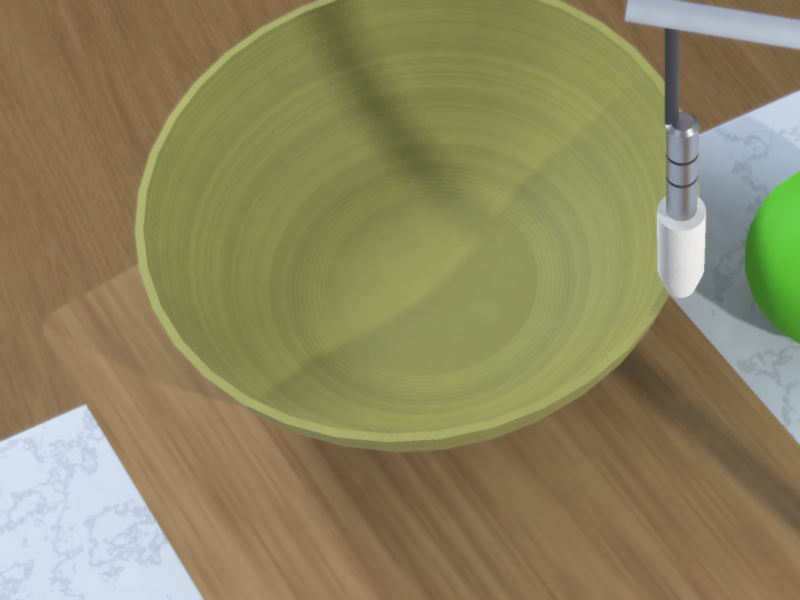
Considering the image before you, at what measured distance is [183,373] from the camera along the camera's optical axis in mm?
679

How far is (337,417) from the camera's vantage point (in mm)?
637

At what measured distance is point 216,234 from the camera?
0.677 m

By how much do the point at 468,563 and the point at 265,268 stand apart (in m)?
0.140

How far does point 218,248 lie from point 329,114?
7.2cm

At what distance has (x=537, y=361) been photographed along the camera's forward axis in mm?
654

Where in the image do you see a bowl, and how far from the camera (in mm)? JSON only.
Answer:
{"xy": [410, 217], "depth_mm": 699}

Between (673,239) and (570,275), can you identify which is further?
(570,275)

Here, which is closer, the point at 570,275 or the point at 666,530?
the point at 666,530

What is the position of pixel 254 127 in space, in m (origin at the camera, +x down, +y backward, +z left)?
(-0.065, -0.692, 0.055)

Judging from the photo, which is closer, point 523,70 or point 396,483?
point 396,483

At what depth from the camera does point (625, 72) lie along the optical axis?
0.660 m

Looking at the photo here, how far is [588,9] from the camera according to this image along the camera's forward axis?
1.559 meters

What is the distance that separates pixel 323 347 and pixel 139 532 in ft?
0.309

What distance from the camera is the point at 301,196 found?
700mm

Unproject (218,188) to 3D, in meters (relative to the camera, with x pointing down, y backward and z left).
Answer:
(-0.042, -0.682, 0.068)

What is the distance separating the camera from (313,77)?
69.8 cm

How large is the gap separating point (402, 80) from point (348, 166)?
1.54 inches
